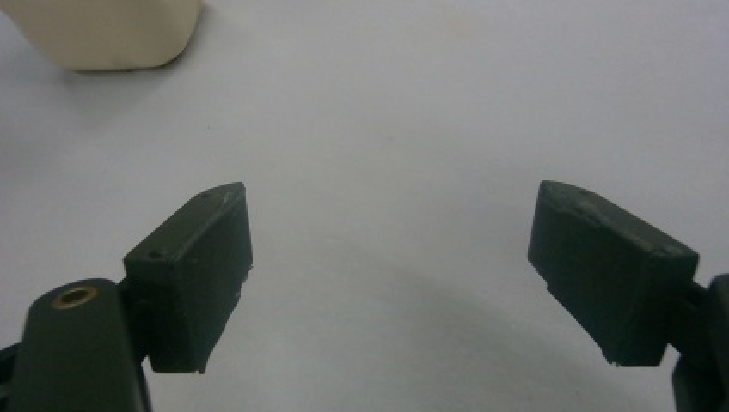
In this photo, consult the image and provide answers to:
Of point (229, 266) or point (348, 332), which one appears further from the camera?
point (348, 332)

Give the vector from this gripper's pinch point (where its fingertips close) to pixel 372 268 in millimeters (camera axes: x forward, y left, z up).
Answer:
(30, 6, -17)

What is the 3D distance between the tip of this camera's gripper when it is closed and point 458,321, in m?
0.045

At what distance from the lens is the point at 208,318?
0.075 meters

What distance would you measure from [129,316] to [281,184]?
10.3 centimetres

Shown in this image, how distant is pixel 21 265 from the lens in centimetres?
15.0

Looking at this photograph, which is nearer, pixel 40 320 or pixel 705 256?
pixel 40 320

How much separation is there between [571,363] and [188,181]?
167 mm

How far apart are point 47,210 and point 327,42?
0.533 feet

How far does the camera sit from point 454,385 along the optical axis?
120 millimetres

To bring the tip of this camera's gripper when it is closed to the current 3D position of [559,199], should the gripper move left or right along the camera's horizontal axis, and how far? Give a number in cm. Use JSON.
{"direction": "right", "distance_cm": 3.7}

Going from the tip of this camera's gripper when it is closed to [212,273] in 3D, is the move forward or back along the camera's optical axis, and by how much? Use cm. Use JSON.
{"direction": "back", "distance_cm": 3.7}

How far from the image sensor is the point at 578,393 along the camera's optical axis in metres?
0.117

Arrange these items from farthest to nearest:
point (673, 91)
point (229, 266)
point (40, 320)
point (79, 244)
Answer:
point (673, 91) > point (79, 244) > point (229, 266) > point (40, 320)

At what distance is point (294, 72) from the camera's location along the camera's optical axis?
204 mm

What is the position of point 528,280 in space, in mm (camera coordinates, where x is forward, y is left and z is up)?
(136, -60, -28)

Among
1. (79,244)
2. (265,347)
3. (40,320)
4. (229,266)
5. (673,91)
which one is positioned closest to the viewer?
(40,320)

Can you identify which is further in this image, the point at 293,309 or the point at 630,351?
the point at 293,309

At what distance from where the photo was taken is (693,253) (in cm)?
6.6

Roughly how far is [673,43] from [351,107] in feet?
0.580

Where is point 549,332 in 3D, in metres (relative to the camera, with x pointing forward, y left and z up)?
(0.127, -0.063, -0.043)

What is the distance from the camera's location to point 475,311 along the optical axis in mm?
132

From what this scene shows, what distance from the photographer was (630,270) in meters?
0.069

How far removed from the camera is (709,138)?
165mm

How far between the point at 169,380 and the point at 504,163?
6.06 inches

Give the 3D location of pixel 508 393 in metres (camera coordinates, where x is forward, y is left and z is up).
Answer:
(0.118, -0.046, -0.060)

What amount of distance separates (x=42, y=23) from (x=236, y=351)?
18.5cm
